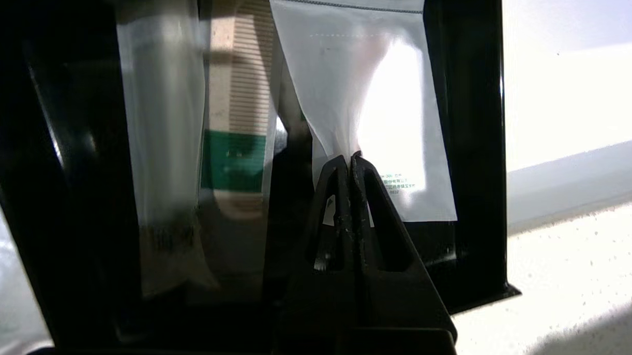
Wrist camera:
[request] How far would I have to move to get from the spot at pixel (608, 49) to the spot at pixel (201, 119) in a straight line? In mm, please. Roughly is fine.
[reply] 488 millimeters.
[request] the spot at pixel (234, 263) or the spot at pixel (125, 64) nearer to camera
[reply] The spot at pixel (125, 64).
[request] How much distance separates the camera from the spot at pixel (608, 49)? In mm, please. Roughly is fine.
[reply] 398 millimeters.
[request] The spot at pixel (81, 153) is how far from the camera? In mm, please. Roughly is fine.
[reply] 162 millimeters.
[request] Say how far the spot at pixel (565, 325) is from the spot at pixel (193, 129). In mm, please. Roughly is fine.
[reply] 283 millimeters.
